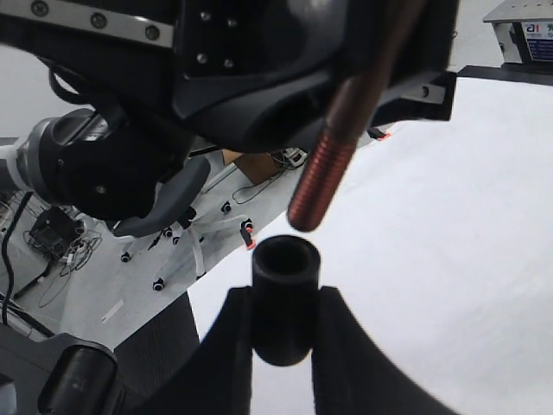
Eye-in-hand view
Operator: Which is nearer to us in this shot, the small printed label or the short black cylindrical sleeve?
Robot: the short black cylindrical sleeve
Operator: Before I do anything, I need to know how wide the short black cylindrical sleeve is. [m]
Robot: 0.016 m
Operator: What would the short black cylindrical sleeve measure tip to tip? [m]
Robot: 0.033 m
